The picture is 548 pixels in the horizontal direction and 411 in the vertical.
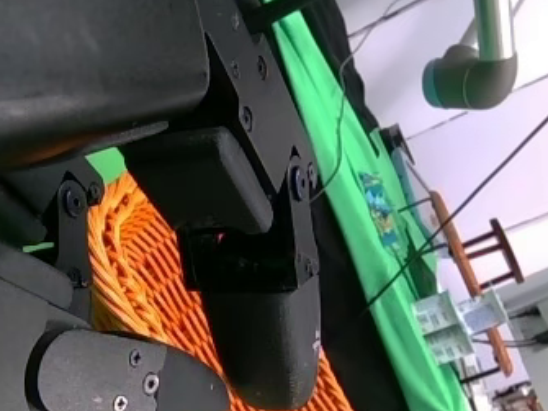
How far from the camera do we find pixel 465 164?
1955mm

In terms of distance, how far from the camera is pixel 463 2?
1770 mm

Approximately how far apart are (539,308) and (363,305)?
716 millimetres

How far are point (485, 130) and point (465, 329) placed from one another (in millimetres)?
1110

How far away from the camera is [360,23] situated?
1.808 meters

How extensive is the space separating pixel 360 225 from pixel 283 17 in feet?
0.922

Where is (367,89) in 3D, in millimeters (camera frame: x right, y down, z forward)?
(259, -322, 1881)

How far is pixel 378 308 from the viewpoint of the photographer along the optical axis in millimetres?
887

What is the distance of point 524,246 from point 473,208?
0.197 metres

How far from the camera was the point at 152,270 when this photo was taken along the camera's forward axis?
1.279 ft

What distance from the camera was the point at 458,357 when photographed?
0.937m

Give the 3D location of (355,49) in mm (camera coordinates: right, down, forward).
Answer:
(216, -413, 1807)

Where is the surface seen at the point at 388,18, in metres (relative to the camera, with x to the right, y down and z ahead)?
(0.300, -0.490, 1.796)

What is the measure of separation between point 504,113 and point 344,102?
1.021 m

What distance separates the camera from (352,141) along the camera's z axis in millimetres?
992

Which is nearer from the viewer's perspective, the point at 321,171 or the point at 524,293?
the point at 321,171

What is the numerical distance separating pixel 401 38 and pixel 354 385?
1.166m

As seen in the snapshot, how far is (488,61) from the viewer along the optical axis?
4.493 ft

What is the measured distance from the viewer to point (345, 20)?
1.802 meters
